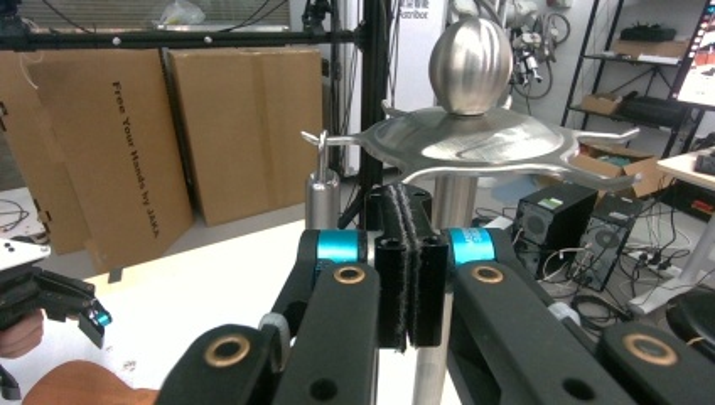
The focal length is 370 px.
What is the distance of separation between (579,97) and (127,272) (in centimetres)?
330.3

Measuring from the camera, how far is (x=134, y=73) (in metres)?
1.47

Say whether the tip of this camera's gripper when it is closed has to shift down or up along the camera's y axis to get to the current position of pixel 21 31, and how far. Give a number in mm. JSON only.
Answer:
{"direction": "up", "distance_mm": 432}

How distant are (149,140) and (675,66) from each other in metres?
3.13

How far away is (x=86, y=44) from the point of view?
98.6cm

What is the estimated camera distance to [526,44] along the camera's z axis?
2.72 metres

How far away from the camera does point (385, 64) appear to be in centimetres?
142.2

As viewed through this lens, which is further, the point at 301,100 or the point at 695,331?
the point at 301,100

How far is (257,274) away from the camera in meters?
0.67

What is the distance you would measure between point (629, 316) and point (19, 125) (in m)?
2.55

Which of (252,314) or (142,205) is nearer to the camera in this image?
(252,314)

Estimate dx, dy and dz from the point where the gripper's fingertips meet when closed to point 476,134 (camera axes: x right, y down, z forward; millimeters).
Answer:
(37, -34, 29)

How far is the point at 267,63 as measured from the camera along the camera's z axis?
1.84 meters

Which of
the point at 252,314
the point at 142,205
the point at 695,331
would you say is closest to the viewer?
the point at 252,314

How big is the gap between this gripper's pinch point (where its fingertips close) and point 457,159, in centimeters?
4.2

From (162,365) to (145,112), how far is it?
4.558 feet

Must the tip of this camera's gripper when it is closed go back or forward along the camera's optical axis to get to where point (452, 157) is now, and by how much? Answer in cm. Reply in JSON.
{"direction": "forward", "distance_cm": 2.2}

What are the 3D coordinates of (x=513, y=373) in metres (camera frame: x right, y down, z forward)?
(0.022, 0.024, 0.051)

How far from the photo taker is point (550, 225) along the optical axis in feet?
4.99

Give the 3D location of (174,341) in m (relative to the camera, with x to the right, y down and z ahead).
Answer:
(-0.268, 0.205, 0.533)

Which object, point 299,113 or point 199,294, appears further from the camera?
point 299,113

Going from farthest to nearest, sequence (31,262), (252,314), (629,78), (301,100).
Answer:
(629,78) → (301,100) → (252,314) → (31,262)

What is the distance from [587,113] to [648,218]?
1.08 meters

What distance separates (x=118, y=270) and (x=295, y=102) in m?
1.49

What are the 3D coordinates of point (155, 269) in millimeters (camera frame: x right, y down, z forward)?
(-383, 128, 693)

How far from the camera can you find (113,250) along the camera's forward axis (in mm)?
1470

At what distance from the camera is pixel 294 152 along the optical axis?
6.974ft
